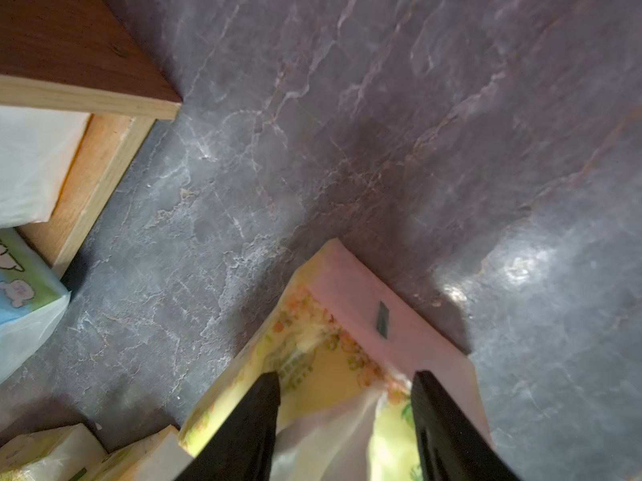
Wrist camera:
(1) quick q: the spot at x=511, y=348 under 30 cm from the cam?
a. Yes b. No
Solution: a. Yes
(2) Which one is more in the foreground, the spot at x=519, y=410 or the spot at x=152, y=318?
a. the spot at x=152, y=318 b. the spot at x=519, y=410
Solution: b. the spot at x=519, y=410
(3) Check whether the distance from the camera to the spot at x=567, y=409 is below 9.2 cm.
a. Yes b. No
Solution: b. No
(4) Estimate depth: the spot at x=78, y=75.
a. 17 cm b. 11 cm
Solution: b. 11 cm
